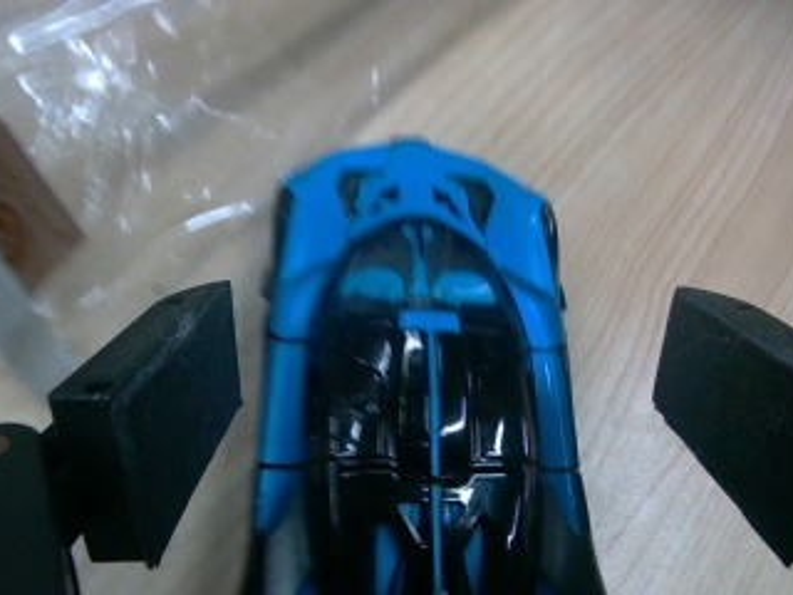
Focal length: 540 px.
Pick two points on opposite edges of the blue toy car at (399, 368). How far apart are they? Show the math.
Real size ≈ 6.1 cm
Endpoints: (266, 368), (566, 368)
Size in the image = 566 - 266 = 300 px
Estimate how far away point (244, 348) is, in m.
0.13
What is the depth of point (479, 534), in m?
0.08
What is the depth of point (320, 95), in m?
0.17
